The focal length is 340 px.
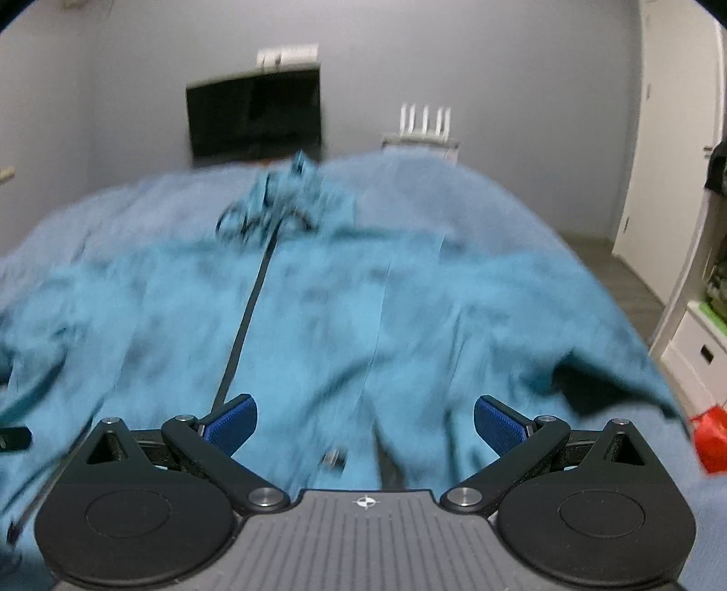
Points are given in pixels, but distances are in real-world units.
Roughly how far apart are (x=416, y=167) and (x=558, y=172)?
189.9cm

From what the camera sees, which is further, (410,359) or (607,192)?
(607,192)

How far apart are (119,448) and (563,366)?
1.009 feet

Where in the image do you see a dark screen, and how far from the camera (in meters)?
(254, 116), 1.707 meters

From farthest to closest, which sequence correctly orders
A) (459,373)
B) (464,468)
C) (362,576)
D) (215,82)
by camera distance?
(215,82) → (459,373) → (464,468) → (362,576)

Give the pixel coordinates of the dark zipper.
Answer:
[248,314]

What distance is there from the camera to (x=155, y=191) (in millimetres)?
830

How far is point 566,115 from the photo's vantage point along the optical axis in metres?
1.749

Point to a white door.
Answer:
(672,136)

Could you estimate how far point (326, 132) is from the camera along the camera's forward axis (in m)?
1.858

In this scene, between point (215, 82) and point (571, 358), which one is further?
point (215, 82)

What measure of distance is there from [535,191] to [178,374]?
244.6 centimetres

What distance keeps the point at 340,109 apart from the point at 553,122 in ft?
4.725

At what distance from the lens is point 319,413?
0.264 m

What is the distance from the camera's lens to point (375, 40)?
5.015 ft

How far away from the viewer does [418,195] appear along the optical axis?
0.701m

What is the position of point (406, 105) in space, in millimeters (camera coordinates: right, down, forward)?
(219, -1298, 1776)

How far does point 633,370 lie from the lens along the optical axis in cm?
23.7

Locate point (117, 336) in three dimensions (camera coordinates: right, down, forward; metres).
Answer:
(-0.294, 0.022, 0.310)

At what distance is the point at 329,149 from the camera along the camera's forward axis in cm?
192.0
